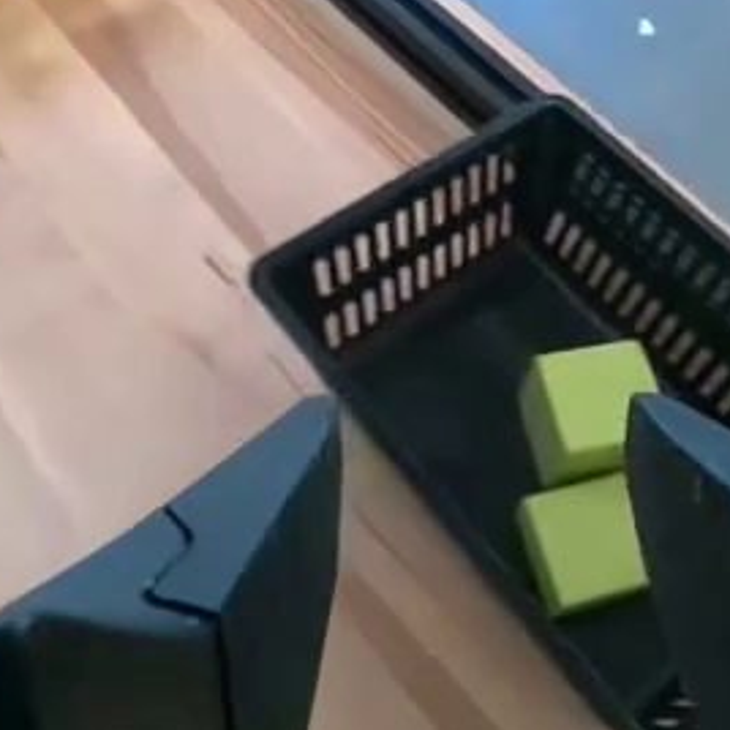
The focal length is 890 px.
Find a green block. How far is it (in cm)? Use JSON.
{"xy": [578, 527], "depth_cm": 23.0}
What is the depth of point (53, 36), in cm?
34.6
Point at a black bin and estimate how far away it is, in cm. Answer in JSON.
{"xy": [524, 251], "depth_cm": 30.0}
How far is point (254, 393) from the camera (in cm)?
26.9
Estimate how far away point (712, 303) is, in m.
0.256
